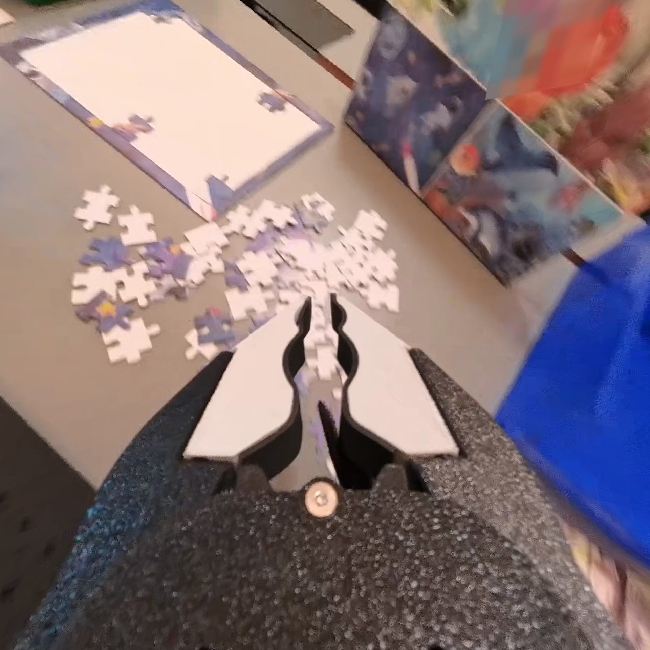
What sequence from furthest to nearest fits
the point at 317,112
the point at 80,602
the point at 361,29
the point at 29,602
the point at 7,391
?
the point at 361,29
the point at 317,112
the point at 7,391
the point at 29,602
the point at 80,602

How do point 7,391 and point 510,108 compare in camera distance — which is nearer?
point 7,391

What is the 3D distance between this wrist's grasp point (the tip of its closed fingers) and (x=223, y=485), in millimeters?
108

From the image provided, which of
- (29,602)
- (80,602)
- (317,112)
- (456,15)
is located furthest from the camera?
(317,112)

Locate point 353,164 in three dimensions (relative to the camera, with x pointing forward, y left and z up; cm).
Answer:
(33.7, -3.6, 19.8)

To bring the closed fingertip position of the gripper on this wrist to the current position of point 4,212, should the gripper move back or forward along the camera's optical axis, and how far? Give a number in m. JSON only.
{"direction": "forward", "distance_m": 0.085}

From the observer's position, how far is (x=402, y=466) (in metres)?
0.060

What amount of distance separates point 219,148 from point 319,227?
14.5 cm

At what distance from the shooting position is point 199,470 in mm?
60

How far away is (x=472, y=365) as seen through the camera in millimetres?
278

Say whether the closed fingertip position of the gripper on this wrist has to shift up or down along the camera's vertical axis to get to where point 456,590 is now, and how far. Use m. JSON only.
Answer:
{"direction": "down", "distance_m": 0.055}

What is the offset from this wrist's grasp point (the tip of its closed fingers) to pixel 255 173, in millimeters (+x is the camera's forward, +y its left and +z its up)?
(150, 77, 153)

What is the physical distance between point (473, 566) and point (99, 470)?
0.245 meters

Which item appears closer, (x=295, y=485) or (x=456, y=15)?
(x=295, y=485)

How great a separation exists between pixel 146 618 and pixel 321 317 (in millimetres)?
230

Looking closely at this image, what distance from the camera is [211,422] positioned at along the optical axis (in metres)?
0.070

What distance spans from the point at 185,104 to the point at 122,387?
320 millimetres

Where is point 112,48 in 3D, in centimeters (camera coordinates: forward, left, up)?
(31.9, 24.9, 32.3)

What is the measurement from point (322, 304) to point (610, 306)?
25.4 cm

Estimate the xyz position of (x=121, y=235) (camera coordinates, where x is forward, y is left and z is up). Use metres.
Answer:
(0.250, 0.187, 0.082)

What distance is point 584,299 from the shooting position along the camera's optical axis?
285mm

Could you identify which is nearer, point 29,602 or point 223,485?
point 223,485

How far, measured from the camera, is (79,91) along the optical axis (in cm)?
29.2

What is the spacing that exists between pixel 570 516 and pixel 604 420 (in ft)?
0.354

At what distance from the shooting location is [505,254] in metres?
0.303

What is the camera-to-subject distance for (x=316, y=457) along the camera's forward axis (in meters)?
0.222

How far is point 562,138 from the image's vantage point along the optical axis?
0.755 feet
